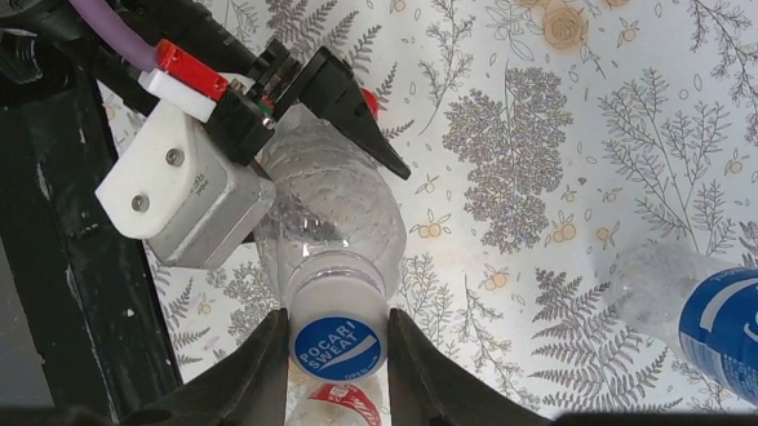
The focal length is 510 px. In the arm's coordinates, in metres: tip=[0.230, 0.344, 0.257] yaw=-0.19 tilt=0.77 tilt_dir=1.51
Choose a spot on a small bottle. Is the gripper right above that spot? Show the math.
Small bottle: pixel (694, 301)
Where the gripper would land: (340, 321)
Error right in the image ~ 0.168 m
Error up in the image ~ -0.018 m (measured in the arm's xy plane; from this camera angle, the point appears above the landing spot)
Image right, in the arm's axes = (cos(yaw), sin(yaw)) = (cos(-0.19), sin(-0.19)) = (0.982, -0.189)
Image up, in the arm's axes = (-sin(yaw), cos(yaw)) = (0.189, 0.982)
Move = error right * image right + error up * image up = 0.168 * (0.982, -0.189) + (-0.018) * (0.189, 0.982) = (0.162, -0.049) m
New position = tip + move = (0.230, 0.344) + (0.162, -0.049) = (0.392, 0.295) m
Distance to move = sqrt(0.162**2 + (-0.049)**2) = 0.169 m
Lined up (within 0.02 m)? 0.169 >= 0.02, so no
